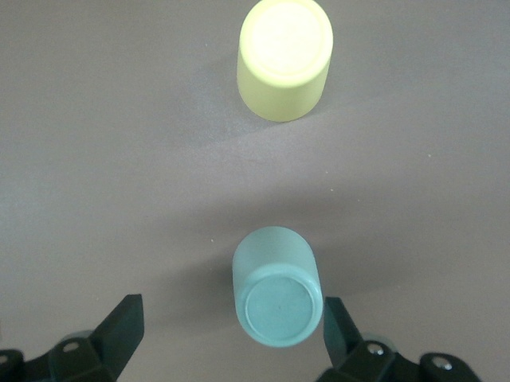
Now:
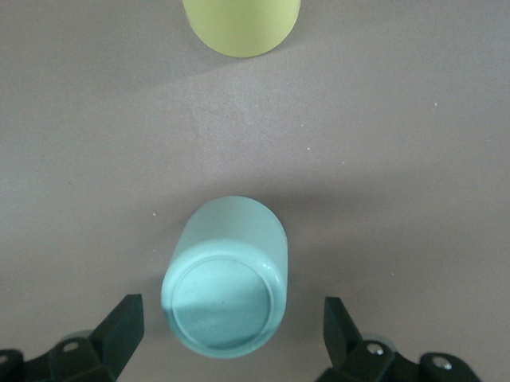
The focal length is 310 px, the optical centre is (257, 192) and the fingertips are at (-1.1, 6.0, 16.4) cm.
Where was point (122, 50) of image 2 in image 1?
[190, 116]
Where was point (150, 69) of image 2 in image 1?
[210, 130]
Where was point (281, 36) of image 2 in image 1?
[311, 107]
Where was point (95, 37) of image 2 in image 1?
[169, 107]
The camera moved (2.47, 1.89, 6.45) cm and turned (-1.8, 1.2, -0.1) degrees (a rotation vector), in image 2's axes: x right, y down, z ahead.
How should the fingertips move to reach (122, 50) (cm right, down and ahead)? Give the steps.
Same point in image 1: (190, 116)
Lens distortion: small
Corrected for the turn = (190, 116) rotated by (1.8, -1.2, 0.1) degrees = (183, 105)
Parallax in x = 183 − 122 = 61 px
Pixels from centre = 183 − 257 = -74 px
Depth = (focal length × move right − pixels from centre × move ahead) / parallax = (310 × 2.47 − (-74) × 6.45) / 61 = (765.7 − (-477.3)) / 61 = 1243 / 61 = 20.4 cm
Right of the camera = (x − centre x) × depth / focal length = (122 − 257) × 20.4 / 310 = -8.9 cm
Down from the camera = (y − centre y) × depth / focal length = (50 − 192) × 20.4 / 310 = -9.3 cm
From the fingertips = (right, down, depth) − fingertips = (-8.9, -9.3, 20.4) − (-1.1, 6.0, 16.4) = (-7.8, -15.3, 4.0) cm
Would the fingertips close on that exact spot? no
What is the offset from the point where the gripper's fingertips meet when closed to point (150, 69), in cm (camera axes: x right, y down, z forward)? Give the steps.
Same point in image 1: (210, 130)
Lens distortion: small
Corrected for the turn = (210, 130) rotated by (1.8, -1.2, 0.1) degrees = (203, 119)
Parallax in x = 203 − 150 = 53 px
Pixels from centre = 203 − 257 = -54 px
Depth = (focal length × move right − pixels from centre × move ahead) / parallax = (310 × 2.47 − (-54) × 6.45) / 53 = (765.7 − (-348.3)) / 53 = 1114 / 53 = 21.0 cm
Right of the camera = (x − centre x) × depth / focal length = (150 − 257) × 21.0 / 310 = -7.2 cm
Down from the camera = (y − centre y) × depth / focal length = (69 − 192) × 21.0 / 310 = -8.3 cm
From the fingertips = (right, down, depth) − fingertips = (-7.2, -8.3, 21.0) − (-1.1, 6.0, 16.4) = (-6.1, -14.3, 4.6) cm
Would the fingertips close on that exact spot? no
